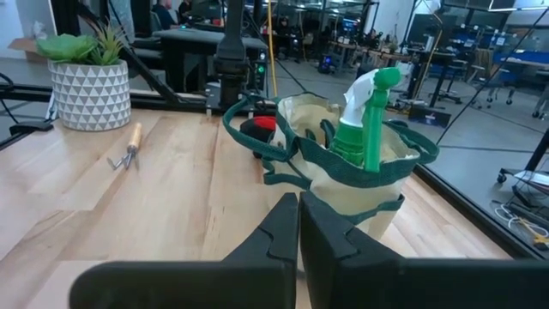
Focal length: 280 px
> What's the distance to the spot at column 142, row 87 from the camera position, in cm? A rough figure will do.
The camera is 76 cm from the spot at column 142, row 87.
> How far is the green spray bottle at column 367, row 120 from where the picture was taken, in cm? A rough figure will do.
It's roughly 22 cm from the lens.
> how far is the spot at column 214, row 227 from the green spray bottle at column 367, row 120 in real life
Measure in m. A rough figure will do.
About 0.22 m.
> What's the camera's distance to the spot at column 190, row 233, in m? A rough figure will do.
The depth is 0.33 m.
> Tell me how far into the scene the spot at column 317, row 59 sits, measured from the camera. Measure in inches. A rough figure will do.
About 235 in.
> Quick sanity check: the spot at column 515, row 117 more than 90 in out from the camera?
Yes
